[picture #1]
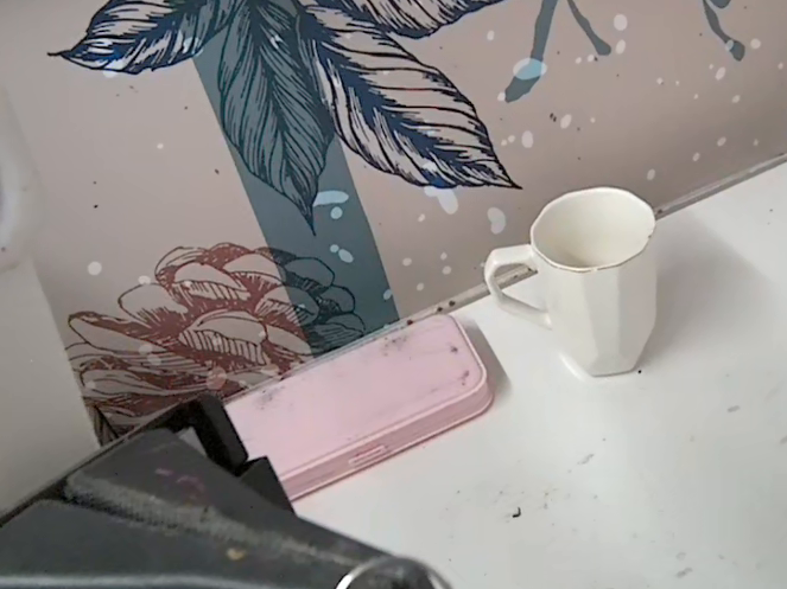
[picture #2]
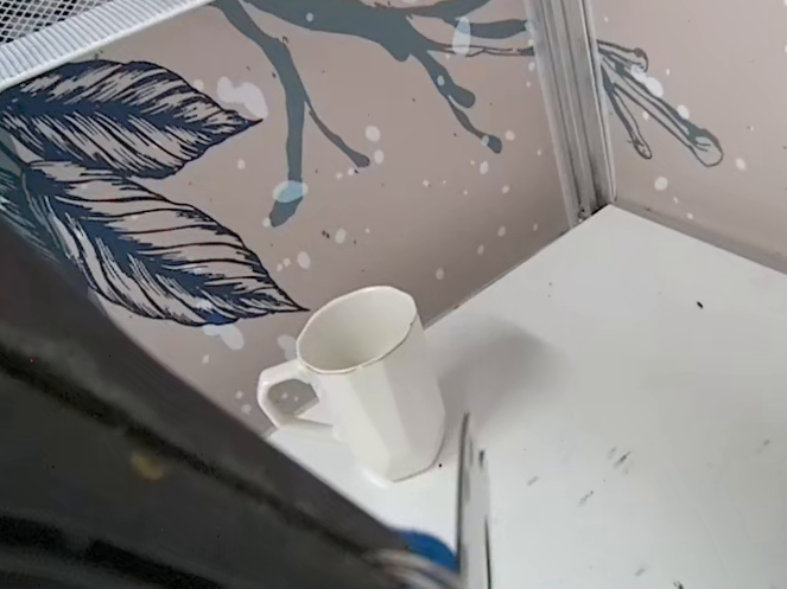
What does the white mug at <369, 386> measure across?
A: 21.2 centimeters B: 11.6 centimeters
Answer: B
